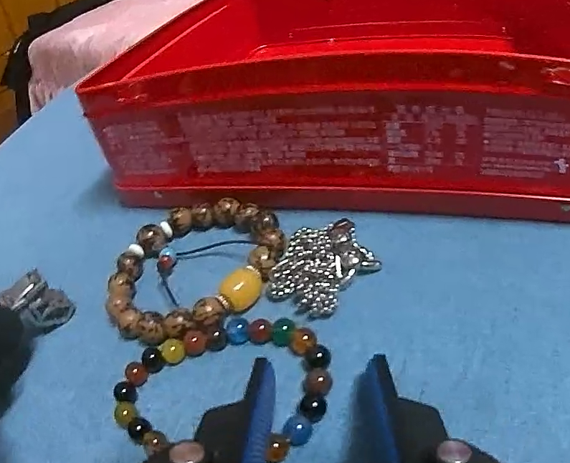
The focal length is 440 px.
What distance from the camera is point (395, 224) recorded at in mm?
172

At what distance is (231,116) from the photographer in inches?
6.59

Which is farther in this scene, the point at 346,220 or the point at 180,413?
the point at 346,220

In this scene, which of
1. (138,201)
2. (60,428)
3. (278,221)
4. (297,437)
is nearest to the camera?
(297,437)

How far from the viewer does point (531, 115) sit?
0.423 ft

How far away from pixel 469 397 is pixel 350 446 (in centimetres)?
3.8

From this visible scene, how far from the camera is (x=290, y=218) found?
0.187 metres

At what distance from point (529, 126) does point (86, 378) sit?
0.602 feet

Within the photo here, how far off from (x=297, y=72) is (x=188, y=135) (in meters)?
0.057

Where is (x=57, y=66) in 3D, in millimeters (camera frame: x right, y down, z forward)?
(-748, -548, 1231)

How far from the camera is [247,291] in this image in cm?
15.1

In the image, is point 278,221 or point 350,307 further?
point 278,221

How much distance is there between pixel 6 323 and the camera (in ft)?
0.475

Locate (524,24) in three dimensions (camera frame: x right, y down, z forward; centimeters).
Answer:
(18.4, -16.9, 28.4)

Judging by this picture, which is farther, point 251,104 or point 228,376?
point 251,104

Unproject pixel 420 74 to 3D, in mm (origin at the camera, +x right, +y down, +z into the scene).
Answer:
(44, -52, 134)

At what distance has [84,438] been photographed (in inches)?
5.03

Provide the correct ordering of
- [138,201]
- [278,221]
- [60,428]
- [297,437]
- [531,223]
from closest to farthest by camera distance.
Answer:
[297,437]
[60,428]
[531,223]
[278,221]
[138,201]

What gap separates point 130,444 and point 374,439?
0.077 meters

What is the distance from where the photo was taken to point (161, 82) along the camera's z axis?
0.165m

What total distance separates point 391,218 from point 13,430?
17.4cm

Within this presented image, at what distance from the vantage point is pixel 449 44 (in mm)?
311

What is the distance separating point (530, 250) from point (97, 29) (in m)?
1.196
